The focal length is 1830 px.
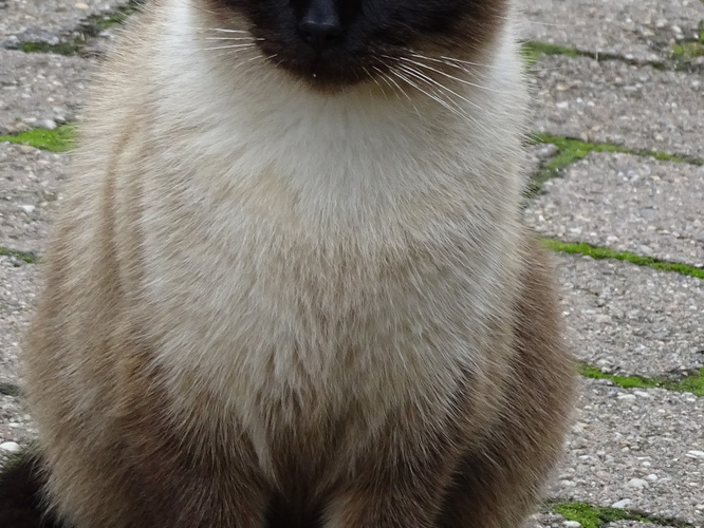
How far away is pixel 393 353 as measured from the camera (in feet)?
8.61

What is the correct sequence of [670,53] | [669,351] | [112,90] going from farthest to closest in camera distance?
[670,53] → [669,351] → [112,90]

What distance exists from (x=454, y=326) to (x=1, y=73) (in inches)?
93.2

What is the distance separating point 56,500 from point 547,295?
0.86m

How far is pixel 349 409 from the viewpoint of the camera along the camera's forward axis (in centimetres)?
265

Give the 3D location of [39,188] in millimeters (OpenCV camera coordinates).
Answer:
(-719, -174, 4187)

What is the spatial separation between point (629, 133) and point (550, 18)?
72cm

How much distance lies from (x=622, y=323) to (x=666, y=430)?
0.42m

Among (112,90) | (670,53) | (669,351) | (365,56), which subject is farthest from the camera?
(670,53)

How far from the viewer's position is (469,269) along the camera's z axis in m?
2.66

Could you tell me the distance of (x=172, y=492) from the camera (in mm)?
2662

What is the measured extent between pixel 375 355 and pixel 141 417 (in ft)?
1.17

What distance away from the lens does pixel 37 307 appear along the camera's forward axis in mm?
3080

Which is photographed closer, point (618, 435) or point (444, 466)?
point (444, 466)

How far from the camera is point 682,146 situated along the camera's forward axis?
467cm

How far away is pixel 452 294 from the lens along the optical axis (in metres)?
2.65

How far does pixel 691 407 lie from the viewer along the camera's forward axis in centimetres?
362

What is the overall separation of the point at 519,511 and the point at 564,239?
4.52 ft

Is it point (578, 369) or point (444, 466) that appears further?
point (578, 369)

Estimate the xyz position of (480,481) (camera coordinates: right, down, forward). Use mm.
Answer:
(199, 337, 2857)

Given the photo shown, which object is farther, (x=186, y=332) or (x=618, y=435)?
(x=618, y=435)

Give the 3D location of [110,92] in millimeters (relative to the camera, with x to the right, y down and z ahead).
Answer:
(-420, -299, 3171)

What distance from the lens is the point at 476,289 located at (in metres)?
2.68
